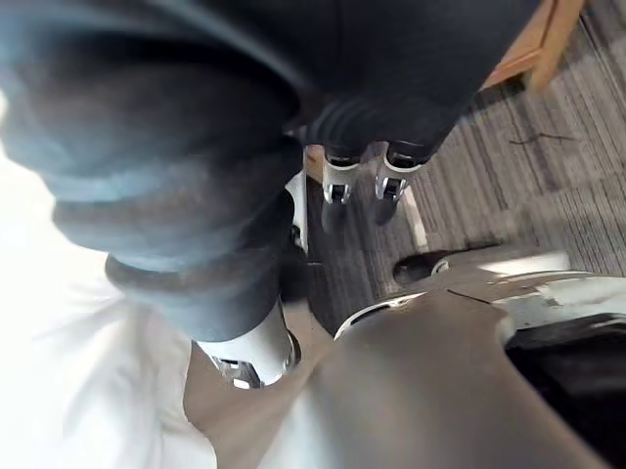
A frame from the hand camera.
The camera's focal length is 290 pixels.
Which is more close to camera, the spot at pixel (255, 90) or the spot at pixel (184, 327)? Tell me briefly.

The closer one is the spot at pixel (255, 90).

Depth difference? the spot at pixel (533, 53) vs. the spot at pixel (270, 154). Tell me briefly.

The gap is 37.6 cm.

Is the gap between the camera and the spot at pixel (542, 88) smaller than 90 cm? Write 1 for yes and 0 for no.

1

For this image, determine the depth of the spot at pixel (290, 128). Tell me briefly.

Around 6.7 cm.

If I drew a straight line from the spot at pixel (533, 53) to the spot at pixel (542, 88), how long would it be? Tell me briefly.

12.6 cm or so.

Checking: how far is the spot at pixel (290, 128) from the spot at pixel (255, 90)? Tell me briefly.

1.5 cm

How far is the spot at pixel (151, 20) from me, looking through this camera? Tell me briefly.

Its depth is about 4.0 cm.

